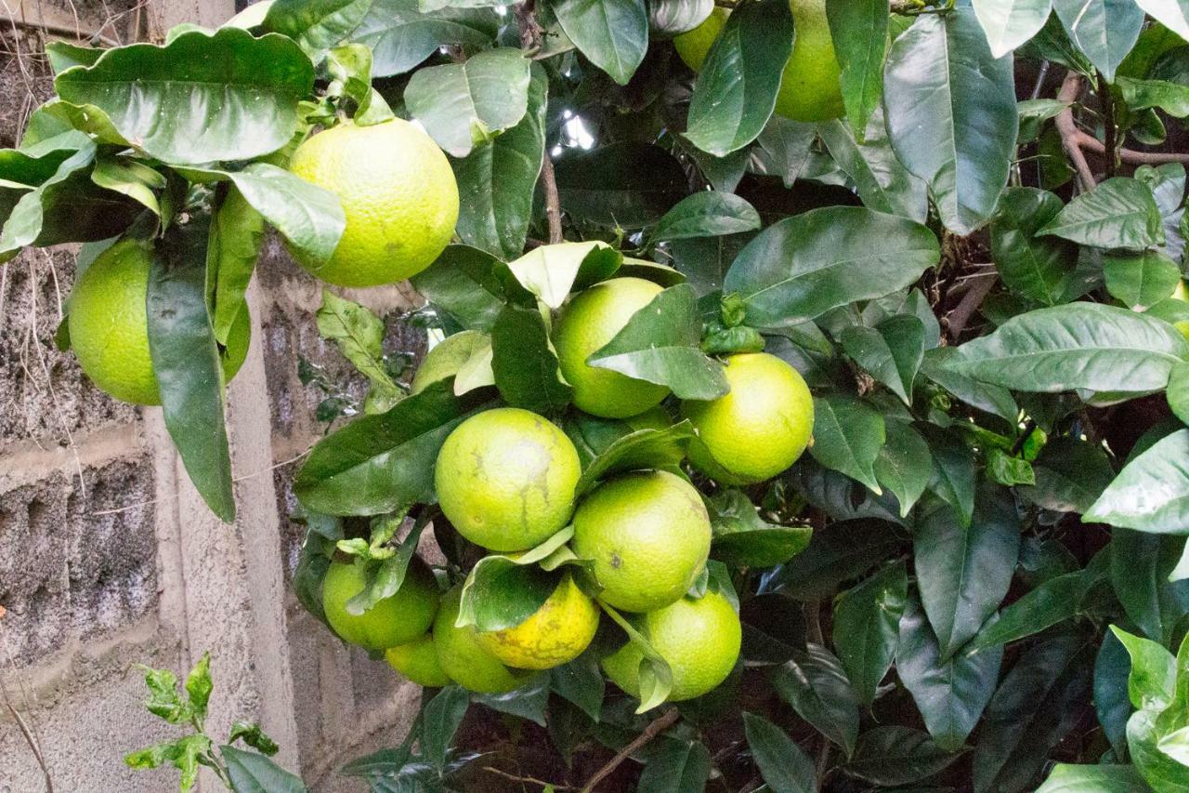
viewer distance to the young light green leaf near x=199, y=94:
0.575 metres
d(the spot at x=560, y=1, the yellow-green orange near x=126, y=325):
0.262 metres
further back: the spot at x=560, y=1 or the glossy leaf near x=189, y=365:
the spot at x=560, y=1
camera range to the spot at x=1121, y=217:
0.838 metres
depth at the spot at x=374, y=170:
0.586 metres
